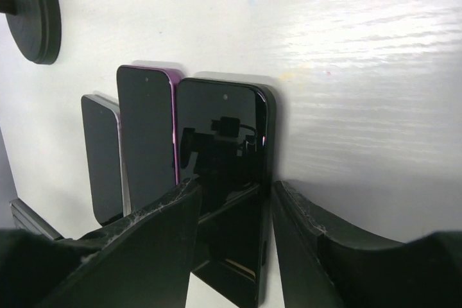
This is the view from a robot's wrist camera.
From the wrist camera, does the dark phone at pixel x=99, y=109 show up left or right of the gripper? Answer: left
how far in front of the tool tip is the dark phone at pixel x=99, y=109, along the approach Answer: 4.1 in
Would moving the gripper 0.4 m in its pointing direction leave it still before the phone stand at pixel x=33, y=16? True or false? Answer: false
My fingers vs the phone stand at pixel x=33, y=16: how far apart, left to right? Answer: left: 8.1 in
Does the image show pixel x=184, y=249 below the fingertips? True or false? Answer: true
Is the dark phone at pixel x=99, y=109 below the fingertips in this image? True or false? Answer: false
